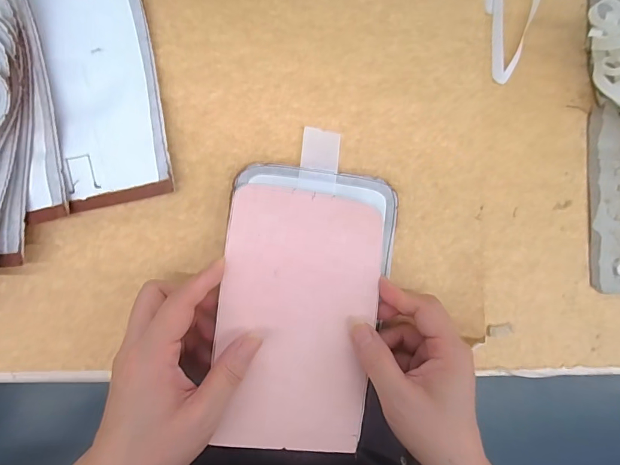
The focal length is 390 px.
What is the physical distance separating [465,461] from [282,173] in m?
0.236

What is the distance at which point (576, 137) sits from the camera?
0.354m

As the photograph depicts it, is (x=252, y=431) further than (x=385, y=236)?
No

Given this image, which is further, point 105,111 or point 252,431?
point 105,111

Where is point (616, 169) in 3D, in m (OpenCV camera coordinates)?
(0.286, -0.058, 0.358)

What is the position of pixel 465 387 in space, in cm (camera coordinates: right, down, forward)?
(10.3, 10.3, 25.5)

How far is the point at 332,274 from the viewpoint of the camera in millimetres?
284

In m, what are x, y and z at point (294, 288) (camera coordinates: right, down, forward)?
(-0.011, 0.040, 0.278)

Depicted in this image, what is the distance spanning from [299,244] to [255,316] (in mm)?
60

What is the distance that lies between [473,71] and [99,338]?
372 mm

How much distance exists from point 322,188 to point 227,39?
0.140 m

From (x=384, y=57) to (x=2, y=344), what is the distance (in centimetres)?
36.3

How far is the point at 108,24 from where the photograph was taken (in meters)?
0.292

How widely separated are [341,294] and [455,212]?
0.421ft

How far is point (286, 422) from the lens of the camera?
0.262m

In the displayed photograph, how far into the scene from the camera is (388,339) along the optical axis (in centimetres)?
29.7

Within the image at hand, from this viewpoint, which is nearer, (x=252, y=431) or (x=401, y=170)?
(x=252, y=431)

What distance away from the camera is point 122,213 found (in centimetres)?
29.3

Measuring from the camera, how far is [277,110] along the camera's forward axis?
1.029ft

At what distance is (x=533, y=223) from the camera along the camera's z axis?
0.345 meters

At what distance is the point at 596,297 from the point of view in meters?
0.347
